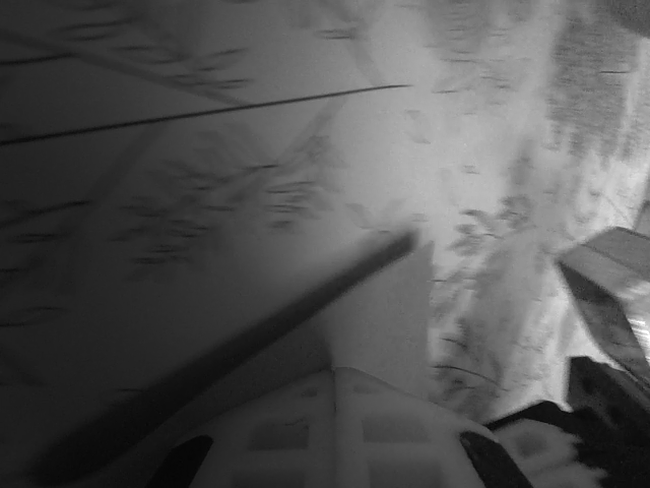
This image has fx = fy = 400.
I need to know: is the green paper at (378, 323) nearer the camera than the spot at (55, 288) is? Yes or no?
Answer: no
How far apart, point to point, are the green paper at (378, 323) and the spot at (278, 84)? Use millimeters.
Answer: 62
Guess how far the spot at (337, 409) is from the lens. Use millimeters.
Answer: 71
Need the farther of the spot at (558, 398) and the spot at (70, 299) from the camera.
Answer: spot at (558, 398)
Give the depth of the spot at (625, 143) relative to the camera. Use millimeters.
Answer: 276
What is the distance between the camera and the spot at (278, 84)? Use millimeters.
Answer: 74
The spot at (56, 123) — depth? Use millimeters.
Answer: 52
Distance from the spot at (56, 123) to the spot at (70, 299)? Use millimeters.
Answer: 24
